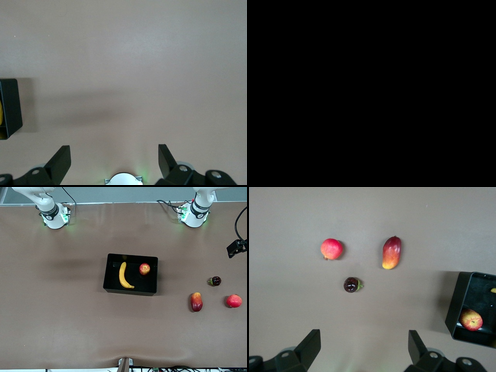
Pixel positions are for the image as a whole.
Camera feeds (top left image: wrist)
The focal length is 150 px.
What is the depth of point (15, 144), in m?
0.699
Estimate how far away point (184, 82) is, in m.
0.653
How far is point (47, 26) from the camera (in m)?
0.605
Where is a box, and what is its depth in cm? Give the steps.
Position in the image: (9, 108)
Edges: (11, 78), (11, 135)
Size in pixels = 135 - 78 = 57 px
Real size ≈ 22.6 cm
Depth = focal length × real size / size in pixels = 150 × 22.6 / 57 = 59.5 cm
